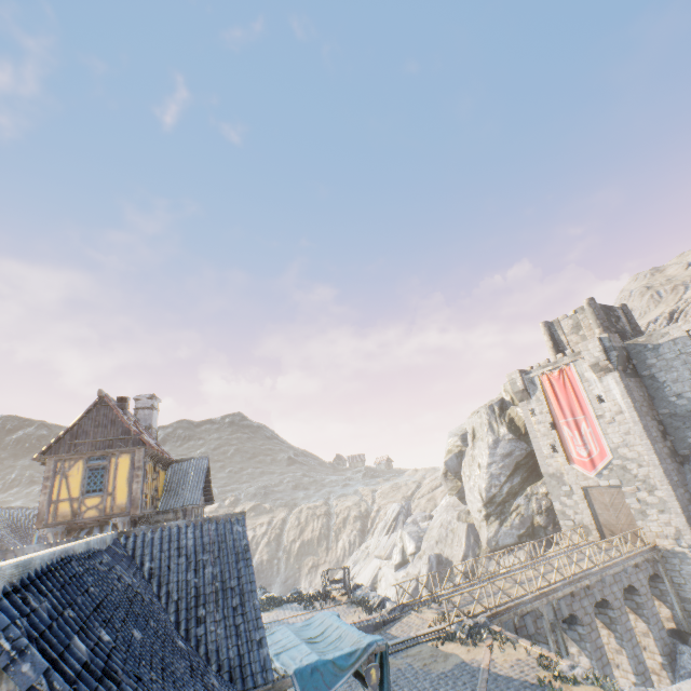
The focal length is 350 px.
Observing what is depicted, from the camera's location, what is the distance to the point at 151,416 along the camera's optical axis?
24.4m

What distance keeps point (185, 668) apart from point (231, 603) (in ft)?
8.51

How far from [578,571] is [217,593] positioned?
2164cm

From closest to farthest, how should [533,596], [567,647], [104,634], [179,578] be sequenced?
[104,634], [179,578], [533,596], [567,647]

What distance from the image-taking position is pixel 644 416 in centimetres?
2530

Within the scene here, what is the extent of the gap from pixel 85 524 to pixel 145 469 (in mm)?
3663

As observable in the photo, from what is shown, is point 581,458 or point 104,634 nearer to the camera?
point 104,634

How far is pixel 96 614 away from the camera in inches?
141

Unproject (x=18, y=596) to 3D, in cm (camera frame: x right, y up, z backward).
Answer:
(-250, -192, -264)

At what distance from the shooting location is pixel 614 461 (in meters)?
26.1

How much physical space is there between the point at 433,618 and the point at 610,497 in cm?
1858

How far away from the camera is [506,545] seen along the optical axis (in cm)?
3372

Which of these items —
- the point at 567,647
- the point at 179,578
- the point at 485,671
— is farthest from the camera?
the point at 567,647

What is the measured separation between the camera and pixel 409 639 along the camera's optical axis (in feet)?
50.5

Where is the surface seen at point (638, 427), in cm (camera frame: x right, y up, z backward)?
(2105, -585, -2481)

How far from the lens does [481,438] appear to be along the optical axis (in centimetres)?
3878

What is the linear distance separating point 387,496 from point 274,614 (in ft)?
191

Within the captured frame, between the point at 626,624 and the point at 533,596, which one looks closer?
the point at 533,596

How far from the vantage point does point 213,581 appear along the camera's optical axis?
317 inches

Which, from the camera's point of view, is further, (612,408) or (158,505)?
(612,408)

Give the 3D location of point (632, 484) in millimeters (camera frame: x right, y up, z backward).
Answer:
(20781, -10058, -25047)

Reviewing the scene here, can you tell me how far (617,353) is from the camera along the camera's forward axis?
2633 centimetres

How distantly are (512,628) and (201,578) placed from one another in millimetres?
16561
